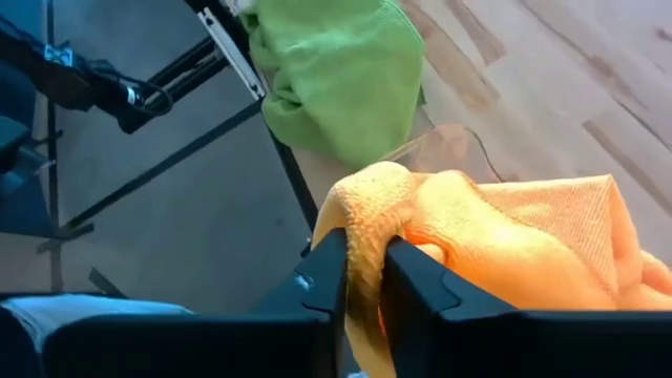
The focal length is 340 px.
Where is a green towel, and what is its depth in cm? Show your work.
Position in the image: (339, 47)
Opposite edges: (271, 84), (420, 84)
Span in the image = 420 - 271 = 149 px
True span ≈ 17.8 cm
Depth = focal length * true span / span in the image = 340 * 17.8 / 149 = 40.6 cm
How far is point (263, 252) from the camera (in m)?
1.539
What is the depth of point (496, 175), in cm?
39.8
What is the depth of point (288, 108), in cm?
39.9
